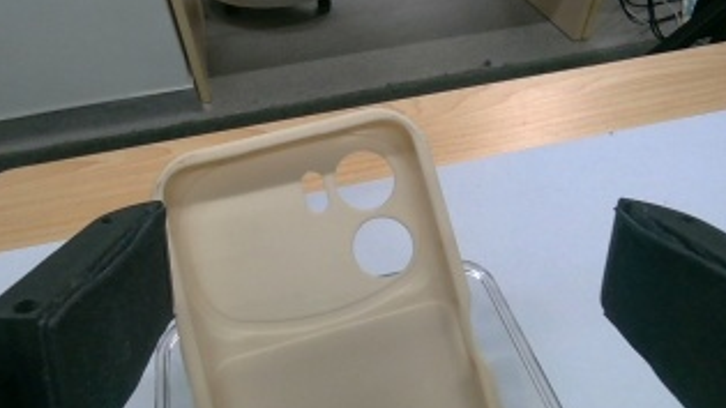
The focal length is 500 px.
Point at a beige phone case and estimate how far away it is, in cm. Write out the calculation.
Position in the image: (328, 307)
Opposite edges: (184, 351), (463, 283)
Span in the image = √((463 − 184)² + (351 − 283)²) = 287 px
Physical span ≈ 8.2 cm
Depth = focal length × physical span / span in the image = 500 × 8.2 / 287 = 14.3 cm
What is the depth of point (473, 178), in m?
0.28
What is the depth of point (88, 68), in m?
1.26
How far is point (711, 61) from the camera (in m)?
0.39
